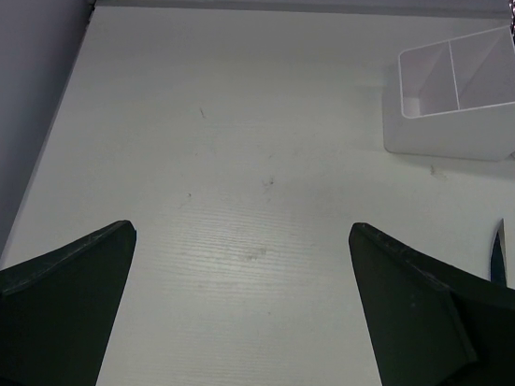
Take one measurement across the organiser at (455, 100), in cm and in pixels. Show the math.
Actual size ≈ 13.5 cm
Edge pixels: (470, 35), (470, 158)
Apparent size = 158 - 35 = 123 px
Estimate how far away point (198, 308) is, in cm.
37.0
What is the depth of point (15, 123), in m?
0.45
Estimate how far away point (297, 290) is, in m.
0.37
